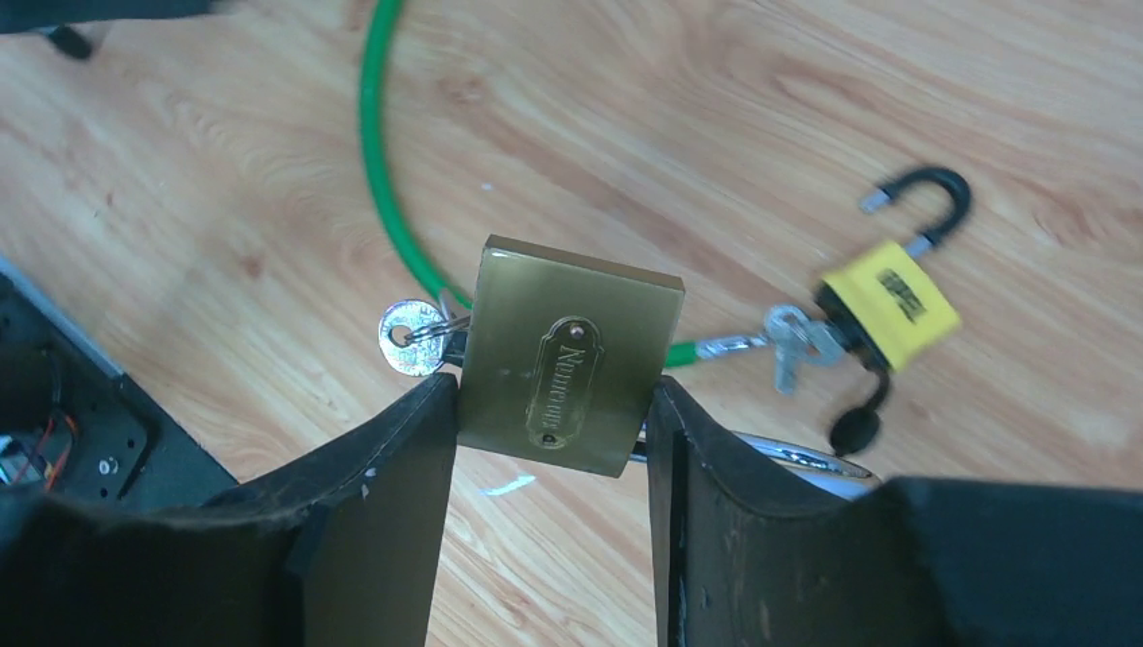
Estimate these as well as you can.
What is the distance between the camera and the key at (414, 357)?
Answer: 14.5cm
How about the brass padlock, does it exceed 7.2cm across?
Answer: no
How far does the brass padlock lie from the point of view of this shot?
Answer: 12.8cm
